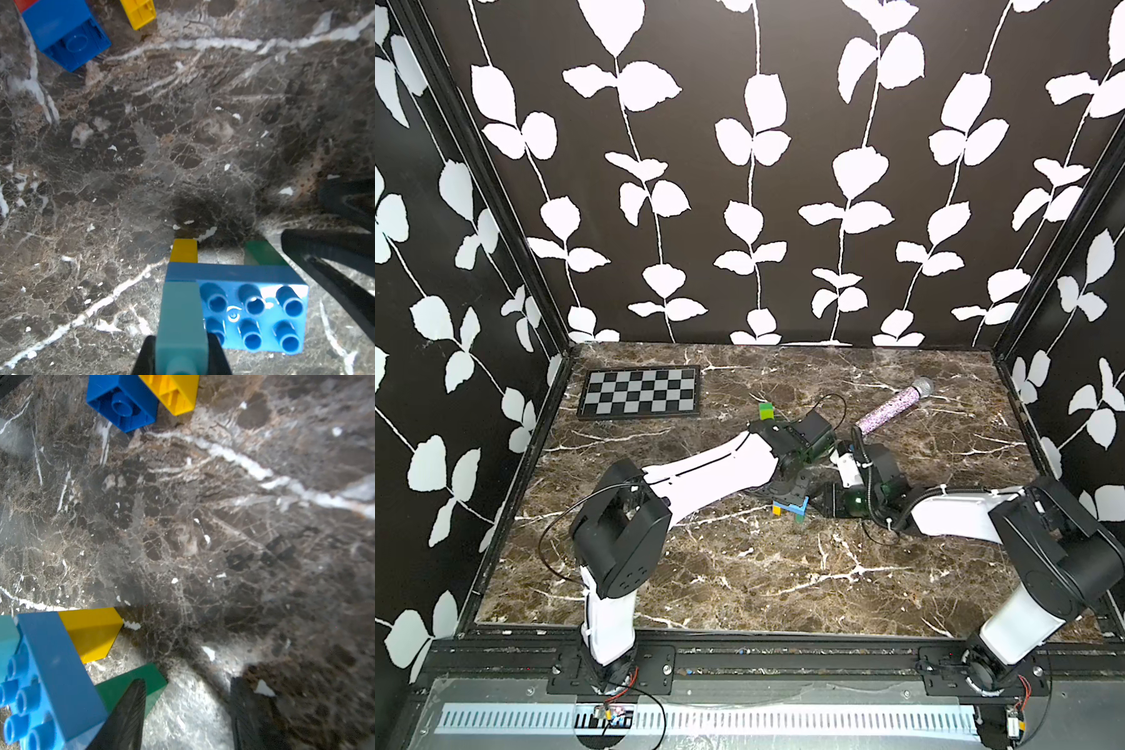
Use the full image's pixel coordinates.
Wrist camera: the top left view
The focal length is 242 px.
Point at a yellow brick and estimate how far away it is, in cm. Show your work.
Pixel: (183, 251)
Edge pixels: (171, 250), (197, 250)
Span in the image = 197 - 171 = 26 px
True span ~ 1.6 cm
Distance from the camera = focal length * true span / span in the image = 242 * 1.6 / 26 = 14.9 cm
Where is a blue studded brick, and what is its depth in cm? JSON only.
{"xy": [250, 315], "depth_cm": 10.8}
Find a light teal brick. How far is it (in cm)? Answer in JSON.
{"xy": [182, 315], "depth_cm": 8.3}
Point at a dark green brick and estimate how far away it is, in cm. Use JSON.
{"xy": [262, 253], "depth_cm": 13.9}
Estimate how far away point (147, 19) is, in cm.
14.3
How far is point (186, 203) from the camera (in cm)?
16.2
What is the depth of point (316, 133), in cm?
14.8
